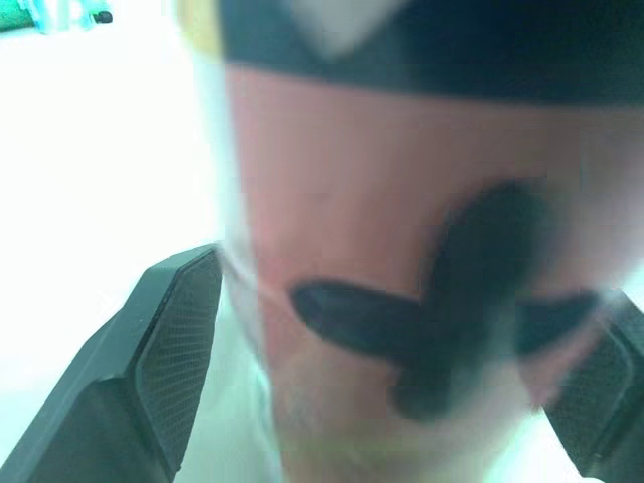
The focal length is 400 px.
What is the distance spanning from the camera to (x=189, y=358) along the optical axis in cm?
7.3

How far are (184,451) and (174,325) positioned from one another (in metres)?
0.02

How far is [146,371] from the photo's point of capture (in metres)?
0.06

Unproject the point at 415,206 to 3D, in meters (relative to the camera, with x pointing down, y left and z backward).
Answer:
(-0.006, -0.015, -0.064)

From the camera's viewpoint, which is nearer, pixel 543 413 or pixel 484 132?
pixel 484 132

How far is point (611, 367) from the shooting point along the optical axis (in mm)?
63

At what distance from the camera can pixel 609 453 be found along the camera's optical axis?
0.204 ft

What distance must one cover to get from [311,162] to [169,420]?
0.157 feet

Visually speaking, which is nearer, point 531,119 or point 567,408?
point 531,119

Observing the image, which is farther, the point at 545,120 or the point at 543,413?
the point at 543,413

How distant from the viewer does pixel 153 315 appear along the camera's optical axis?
63mm

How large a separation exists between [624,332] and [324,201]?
0.172 ft

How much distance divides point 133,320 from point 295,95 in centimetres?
4.3

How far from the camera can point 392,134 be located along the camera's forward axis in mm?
56

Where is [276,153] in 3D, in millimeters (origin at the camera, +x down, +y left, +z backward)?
(-15, 8, -66)

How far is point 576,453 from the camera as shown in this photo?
6.9 cm

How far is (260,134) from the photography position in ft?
0.21

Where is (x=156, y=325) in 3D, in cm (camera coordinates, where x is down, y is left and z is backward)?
(1.3, 2.7, -6.3)

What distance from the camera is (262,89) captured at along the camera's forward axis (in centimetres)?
6.0
